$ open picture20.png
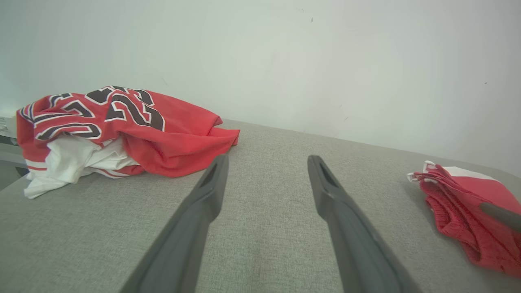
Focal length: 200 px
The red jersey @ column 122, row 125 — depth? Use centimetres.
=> 19.9 centimeters
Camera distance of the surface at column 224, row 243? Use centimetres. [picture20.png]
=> 20.1 centimeters
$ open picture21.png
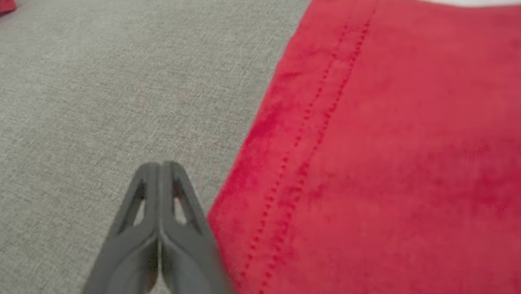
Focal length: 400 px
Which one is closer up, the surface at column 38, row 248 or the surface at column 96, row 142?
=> The surface at column 38, row 248
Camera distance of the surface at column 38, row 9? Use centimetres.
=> 29.6 centimeters
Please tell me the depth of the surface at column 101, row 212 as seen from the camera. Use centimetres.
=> 14.0 centimeters
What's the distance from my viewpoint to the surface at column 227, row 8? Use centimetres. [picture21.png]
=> 23.6 centimeters
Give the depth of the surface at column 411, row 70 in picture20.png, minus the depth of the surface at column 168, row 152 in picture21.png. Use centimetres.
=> 39.8 centimeters
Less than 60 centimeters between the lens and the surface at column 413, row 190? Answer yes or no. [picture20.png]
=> Yes
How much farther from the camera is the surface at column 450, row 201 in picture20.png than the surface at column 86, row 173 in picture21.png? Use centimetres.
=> 9.4 centimeters
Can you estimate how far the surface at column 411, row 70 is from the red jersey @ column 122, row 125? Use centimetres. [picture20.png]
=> 71.1 centimeters
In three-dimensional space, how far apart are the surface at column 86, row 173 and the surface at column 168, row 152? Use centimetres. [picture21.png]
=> 3.7 centimeters
